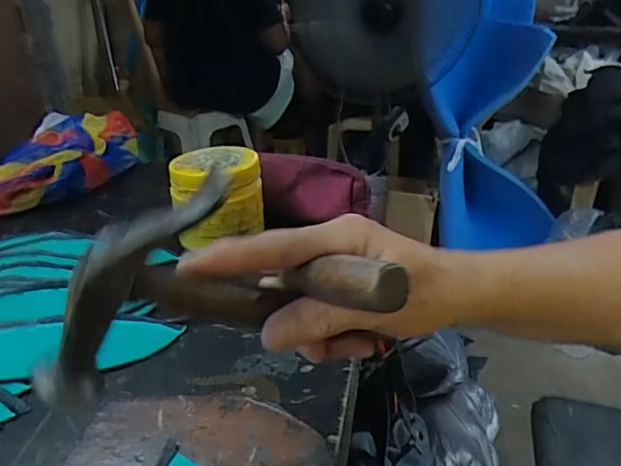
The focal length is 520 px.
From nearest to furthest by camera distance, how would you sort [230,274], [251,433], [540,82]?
[230,274] < [251,433] < [540,82]

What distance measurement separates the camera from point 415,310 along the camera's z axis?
0.254 meters

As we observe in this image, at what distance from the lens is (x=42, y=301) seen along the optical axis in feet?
1.532

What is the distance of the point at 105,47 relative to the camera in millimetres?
2611

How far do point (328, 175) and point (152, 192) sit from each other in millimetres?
266

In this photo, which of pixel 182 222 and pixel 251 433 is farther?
pixel 251 433

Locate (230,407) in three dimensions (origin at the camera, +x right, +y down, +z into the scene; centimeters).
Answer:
(-5.5, 11.9, 35.5)

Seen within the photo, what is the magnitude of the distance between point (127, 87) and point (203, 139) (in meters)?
0.928

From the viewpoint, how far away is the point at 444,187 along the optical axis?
5.614 feet

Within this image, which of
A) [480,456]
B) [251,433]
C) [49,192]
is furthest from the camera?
[480,456]

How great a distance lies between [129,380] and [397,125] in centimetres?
121.0

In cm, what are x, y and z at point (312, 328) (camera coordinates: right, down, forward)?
(0.1, 4.6, 24.7)

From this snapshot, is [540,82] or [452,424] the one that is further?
[540,82]

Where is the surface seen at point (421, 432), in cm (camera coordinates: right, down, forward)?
(18.3, 33.1, 85.8)

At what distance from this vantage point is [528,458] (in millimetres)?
1101

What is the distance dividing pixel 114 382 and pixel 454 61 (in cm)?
117.8

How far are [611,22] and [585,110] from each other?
0.977ft

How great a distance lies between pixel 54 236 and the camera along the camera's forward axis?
1.957ft

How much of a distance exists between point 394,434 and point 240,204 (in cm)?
49.0

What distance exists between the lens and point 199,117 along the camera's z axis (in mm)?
1788

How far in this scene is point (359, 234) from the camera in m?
0.261

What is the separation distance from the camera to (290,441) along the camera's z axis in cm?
32.8

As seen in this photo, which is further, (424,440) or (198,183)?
(424,440)
